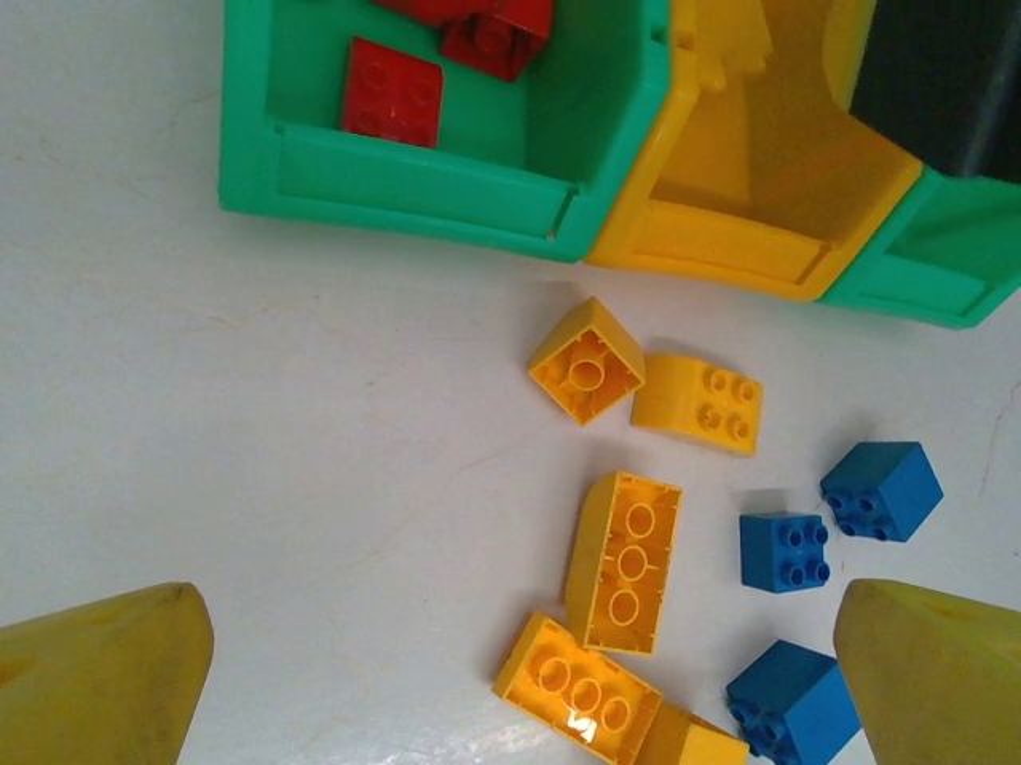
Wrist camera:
> Taking image rows numbered from the top, is the row of the yellow brick at pixel (618, 572) minus the row of the red lego at pixel (394, 88) positive or negative?
positive
> If the image were rotated by 180 degrees, would the red lego at pixel (394, 88) lie to the right or left of the yellow brick at pixel (618, 572)?
right
> To move the view from the red lego at pixel (394, 88) over to the yellow brick at pixel (618, 572), should the camera pan right or left?
right
